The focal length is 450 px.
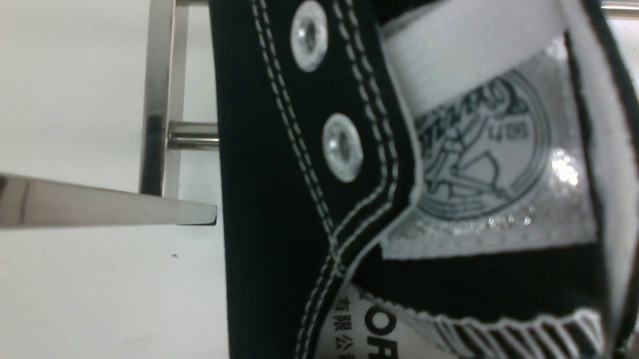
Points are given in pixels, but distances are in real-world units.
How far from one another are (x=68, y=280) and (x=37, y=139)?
0.08 metres

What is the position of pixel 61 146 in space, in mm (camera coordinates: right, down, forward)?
(-147, -22, 256)

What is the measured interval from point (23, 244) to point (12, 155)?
0.166ft

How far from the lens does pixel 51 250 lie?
0.819 ft

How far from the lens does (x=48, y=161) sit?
0.26 meters

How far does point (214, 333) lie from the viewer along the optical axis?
0.807ft

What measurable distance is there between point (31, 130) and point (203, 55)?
0.348 feet

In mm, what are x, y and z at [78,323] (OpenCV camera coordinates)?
(-132, 75, 246)

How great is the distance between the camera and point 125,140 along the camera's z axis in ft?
0.84

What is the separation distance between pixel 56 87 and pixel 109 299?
0.410 ft

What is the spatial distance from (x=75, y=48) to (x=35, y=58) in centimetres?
2.4

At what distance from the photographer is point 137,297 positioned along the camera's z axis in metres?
0.25

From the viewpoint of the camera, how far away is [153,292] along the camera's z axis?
0.25 meters

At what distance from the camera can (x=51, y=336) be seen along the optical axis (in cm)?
24.5

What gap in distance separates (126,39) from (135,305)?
151 mm

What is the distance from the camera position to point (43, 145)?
0.26 meters

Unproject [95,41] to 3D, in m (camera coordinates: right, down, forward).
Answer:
(-0.131, -0.083, 0.262)

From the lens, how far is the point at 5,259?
24.9cm
